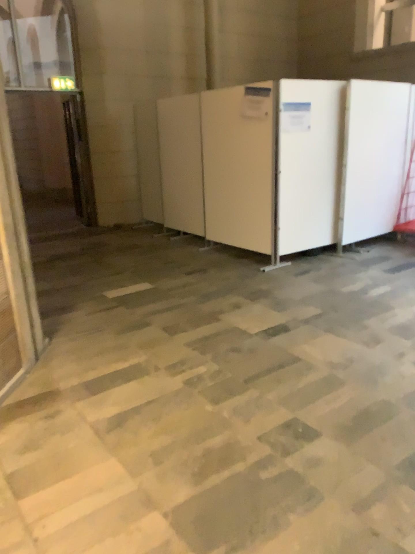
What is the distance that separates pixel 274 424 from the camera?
92.7 inches

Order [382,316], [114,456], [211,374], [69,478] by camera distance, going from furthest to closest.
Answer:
1. [382,316]
2. [211,374]
3. [114,456]
4. [69,478]

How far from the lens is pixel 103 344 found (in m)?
3.36

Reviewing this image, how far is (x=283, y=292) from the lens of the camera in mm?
4258

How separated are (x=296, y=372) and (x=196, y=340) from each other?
0.84 m

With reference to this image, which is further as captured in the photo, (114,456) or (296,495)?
(114,456)

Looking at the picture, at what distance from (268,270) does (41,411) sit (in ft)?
9.65

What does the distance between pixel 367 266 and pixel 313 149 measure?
139 cm

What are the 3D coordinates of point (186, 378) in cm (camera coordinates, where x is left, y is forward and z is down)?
(13, 285, 67)

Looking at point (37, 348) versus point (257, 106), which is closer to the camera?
point (37, 348)

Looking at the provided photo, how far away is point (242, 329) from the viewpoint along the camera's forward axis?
354 centimetres

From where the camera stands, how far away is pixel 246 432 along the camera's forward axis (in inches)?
90.6

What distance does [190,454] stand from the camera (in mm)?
2164

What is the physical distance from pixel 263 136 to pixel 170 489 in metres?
3.79

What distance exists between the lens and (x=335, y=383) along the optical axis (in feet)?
8.89

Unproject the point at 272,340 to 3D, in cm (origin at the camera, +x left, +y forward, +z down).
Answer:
(-48, 332, 50)

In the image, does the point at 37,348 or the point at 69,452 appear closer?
the point at 69,452

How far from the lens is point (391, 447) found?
215cm

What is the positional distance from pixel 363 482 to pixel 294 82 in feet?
12.9

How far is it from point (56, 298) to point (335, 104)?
3570 millimetres

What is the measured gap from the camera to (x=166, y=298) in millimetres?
4246

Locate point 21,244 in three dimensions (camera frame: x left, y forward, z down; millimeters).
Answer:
(1169, 2885, -166)

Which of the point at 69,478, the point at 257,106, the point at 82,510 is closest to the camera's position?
the point at 82,510
